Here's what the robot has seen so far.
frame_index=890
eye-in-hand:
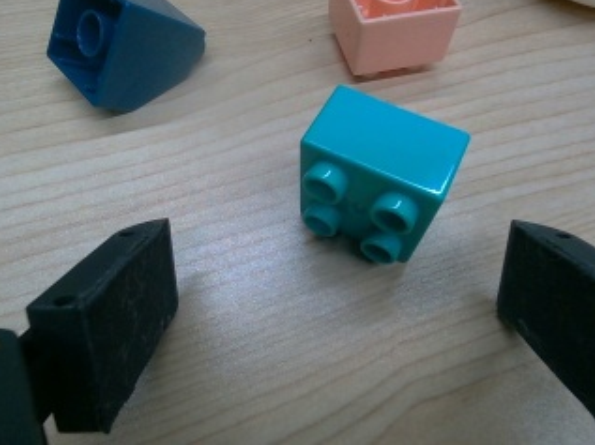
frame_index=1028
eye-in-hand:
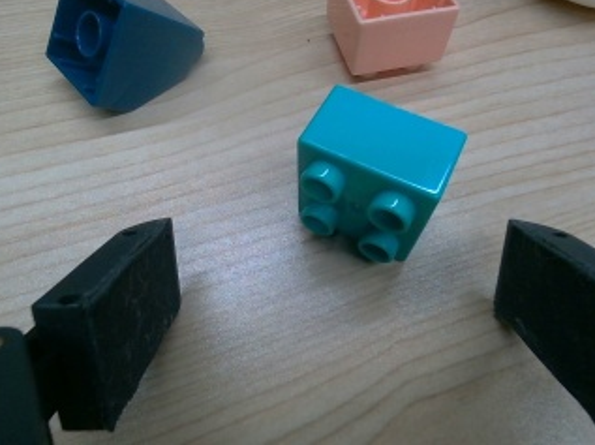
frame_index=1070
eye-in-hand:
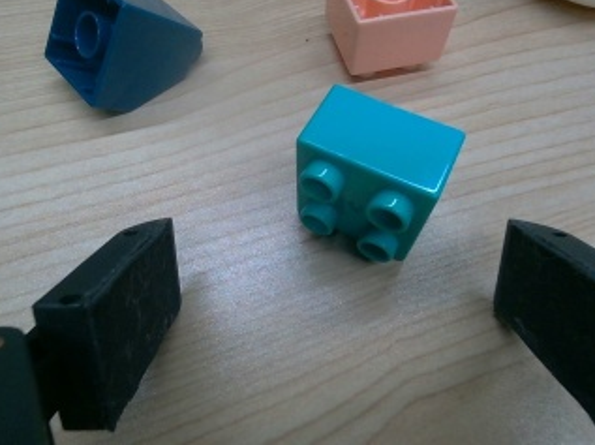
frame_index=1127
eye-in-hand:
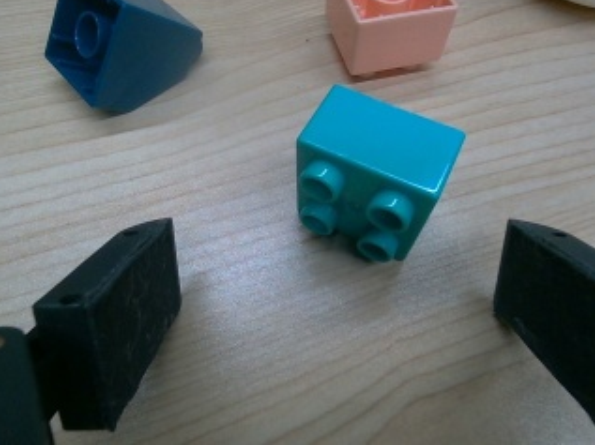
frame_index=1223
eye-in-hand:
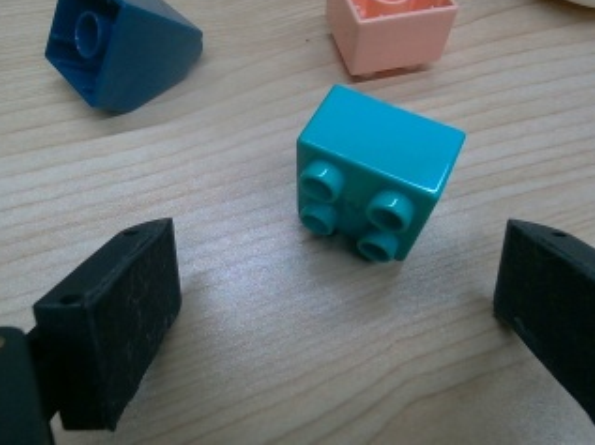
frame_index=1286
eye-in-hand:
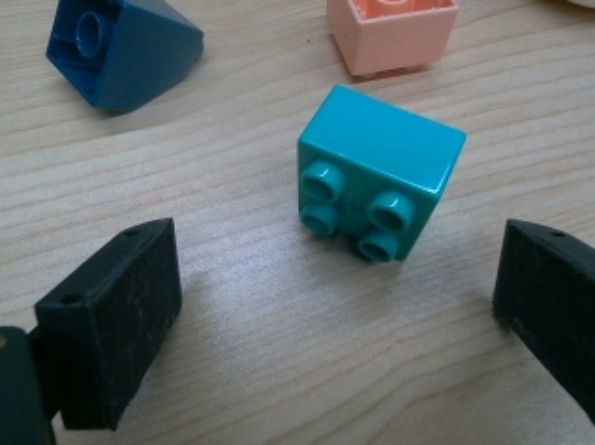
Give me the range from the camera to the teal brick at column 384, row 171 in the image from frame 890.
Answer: 8.3 cm
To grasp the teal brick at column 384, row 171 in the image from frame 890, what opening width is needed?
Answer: 3.1 cm
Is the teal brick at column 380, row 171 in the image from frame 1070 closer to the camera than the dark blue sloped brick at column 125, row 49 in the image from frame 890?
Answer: Yes
